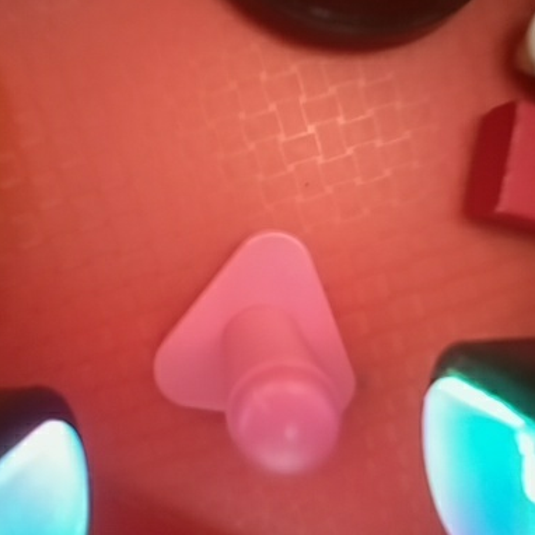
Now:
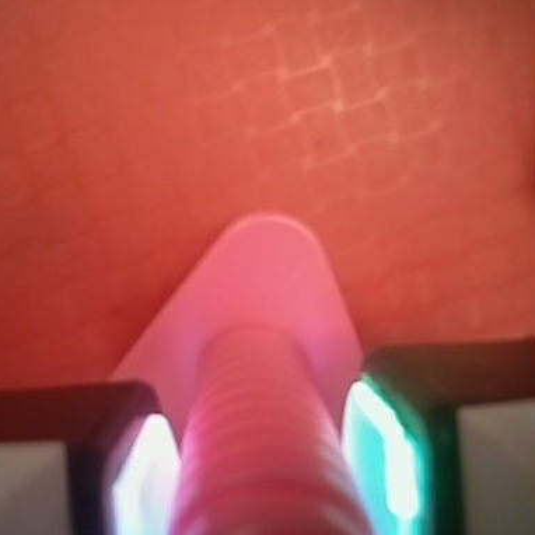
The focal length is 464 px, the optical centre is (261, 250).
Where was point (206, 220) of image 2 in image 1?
[228, 239]
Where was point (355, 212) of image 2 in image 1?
[332, 233]
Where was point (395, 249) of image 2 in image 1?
[361, 259]
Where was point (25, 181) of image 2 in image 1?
[101, 211]
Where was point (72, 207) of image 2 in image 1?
[133, 230]
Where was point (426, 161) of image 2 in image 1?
[381, 197]
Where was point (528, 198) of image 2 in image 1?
[455, 222]
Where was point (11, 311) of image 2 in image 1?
[87, 304]
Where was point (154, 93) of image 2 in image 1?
[193, 150]
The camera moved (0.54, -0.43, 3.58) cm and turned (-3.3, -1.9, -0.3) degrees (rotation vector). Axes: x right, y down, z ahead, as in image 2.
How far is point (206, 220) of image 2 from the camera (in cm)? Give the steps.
In image 1: (228, 239)
Lens distortion: small
With the camera's turn undone = (228, 239) rotated by (3.3, 1.9, 0.3) degrees = (243, 212)
Parallax in x = 243 - 206 = 37 px
Pixels from centre = 243 - 261 = -18 px
Depth = (focal length * move right - pixels from centre * move ahead) / parallax = (464 * 0.54 - (-18) * 3.58) / 37 = (250.56 - (-64.44)) / 37 = 315 / 37 = 8.5 cm
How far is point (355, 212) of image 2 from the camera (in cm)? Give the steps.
In image 1: (332, 233)
Lens distortion: small
With the camera's turn undone = (332, 233) rotated by (3.3, 1.9, 0.3) degrees = (348, 206)
Parallax in x = 348 - 355 = -7 px, too small to triangulate
Depth by eye ≈ 8.6 cm
